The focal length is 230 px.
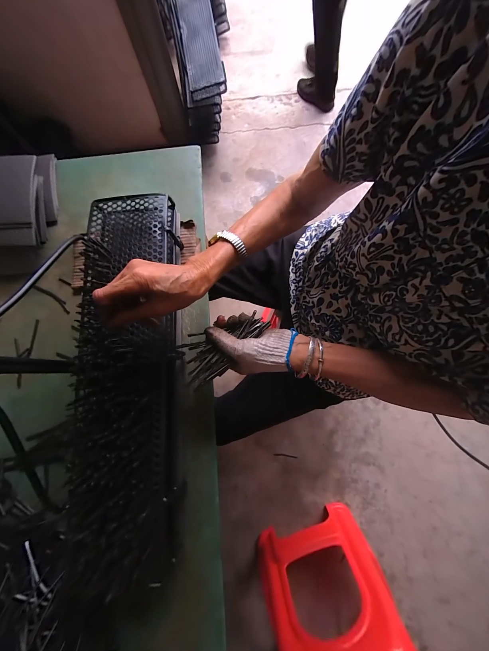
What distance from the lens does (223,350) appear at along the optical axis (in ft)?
1.05

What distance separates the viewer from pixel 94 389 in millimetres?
321

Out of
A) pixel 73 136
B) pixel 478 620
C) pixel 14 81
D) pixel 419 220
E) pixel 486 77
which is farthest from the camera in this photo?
pixel 73 136

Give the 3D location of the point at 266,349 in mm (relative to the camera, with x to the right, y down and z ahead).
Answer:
(28, 32, 295)

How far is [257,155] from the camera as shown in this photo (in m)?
1.28

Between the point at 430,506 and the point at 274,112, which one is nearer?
the point at 430,506

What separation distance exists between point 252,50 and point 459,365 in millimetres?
2299

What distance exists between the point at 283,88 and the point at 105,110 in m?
1.04

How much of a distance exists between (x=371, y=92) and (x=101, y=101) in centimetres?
156.8

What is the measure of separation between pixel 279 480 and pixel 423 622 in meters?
0.66

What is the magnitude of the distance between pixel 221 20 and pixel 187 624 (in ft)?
8.65

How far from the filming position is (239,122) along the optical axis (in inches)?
51.46

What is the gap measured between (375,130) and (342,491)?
1130mm

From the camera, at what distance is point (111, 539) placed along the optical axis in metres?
0.28

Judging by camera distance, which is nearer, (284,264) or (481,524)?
(284,264)

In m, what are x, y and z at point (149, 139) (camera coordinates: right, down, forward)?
(-0.607, -1.188, 1.437)

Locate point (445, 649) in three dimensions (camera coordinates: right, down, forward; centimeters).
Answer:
(69.1, 111.4, 77.4)

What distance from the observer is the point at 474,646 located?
78.1 cm

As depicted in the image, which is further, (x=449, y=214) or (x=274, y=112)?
(x=274, y=112)

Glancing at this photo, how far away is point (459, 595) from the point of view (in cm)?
83.9

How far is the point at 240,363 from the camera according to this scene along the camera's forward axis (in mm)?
320

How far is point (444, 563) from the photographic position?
87.0 centimetres

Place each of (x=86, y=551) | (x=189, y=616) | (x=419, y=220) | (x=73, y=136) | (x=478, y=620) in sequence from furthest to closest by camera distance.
1. (x=73, y=136)
2. (x=478, y=620)
3. (x=189, y=616)
4. (x=86, y=551)
5. (x=419, y=220)
